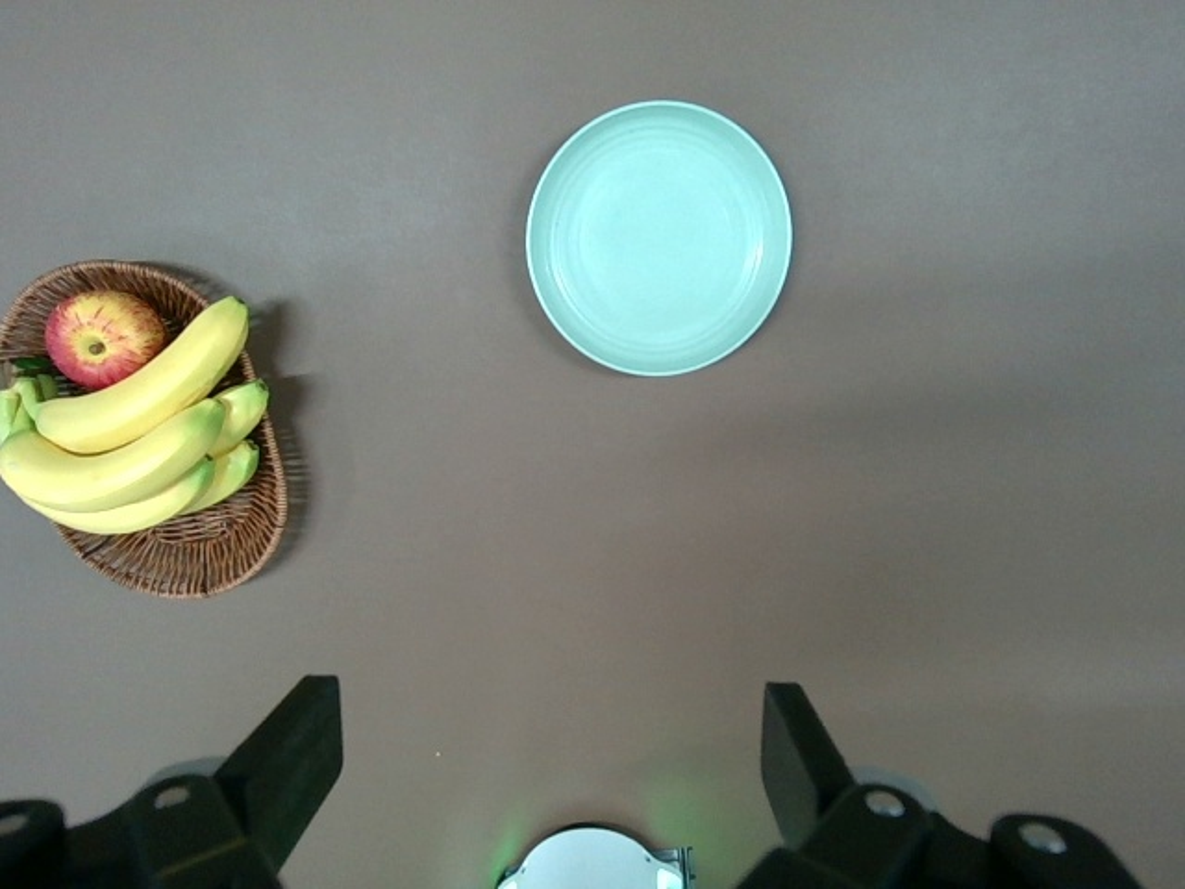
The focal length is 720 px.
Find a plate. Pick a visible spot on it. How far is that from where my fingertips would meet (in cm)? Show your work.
Where the fingertips would meet: at (553, 723), depth ≈ 16.4 cm
Plate: at (660, 236), depth ≈ 55.5 cm
Forward = object depth - fingertip depth = 55.5 - 16.4 = 39.1 cm
Right of the fingertips ≈ 5.8 cm
Down from the fingertips ≈ -23.0 cm
Total distance = √(forward² + right² + down²) = √(39.1² + 5.8² + (-23.0)²) = 45.7 cm
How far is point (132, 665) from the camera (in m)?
0.661
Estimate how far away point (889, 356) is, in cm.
58.6
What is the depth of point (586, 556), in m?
0.633
